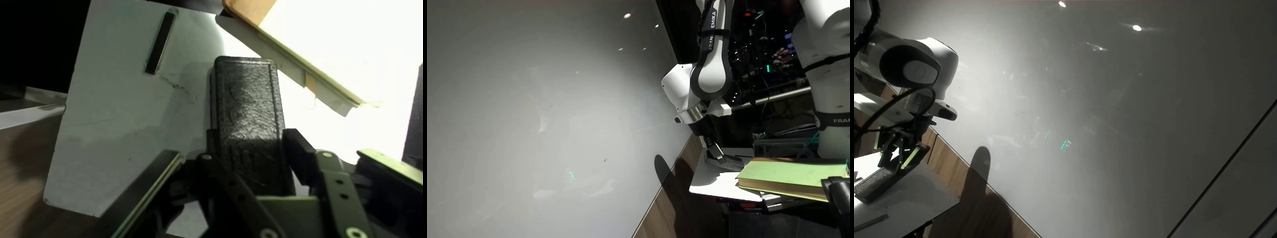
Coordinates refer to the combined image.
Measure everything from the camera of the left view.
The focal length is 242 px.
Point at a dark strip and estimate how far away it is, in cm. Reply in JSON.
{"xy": [161, 42], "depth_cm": 21.6}
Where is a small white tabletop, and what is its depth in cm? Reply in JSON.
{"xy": [109, 132], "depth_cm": 22.3}
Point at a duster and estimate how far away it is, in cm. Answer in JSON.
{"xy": [247, 95], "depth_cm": 18.0}
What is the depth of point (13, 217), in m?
0.382
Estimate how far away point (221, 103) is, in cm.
17.4
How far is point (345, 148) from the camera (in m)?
0.193
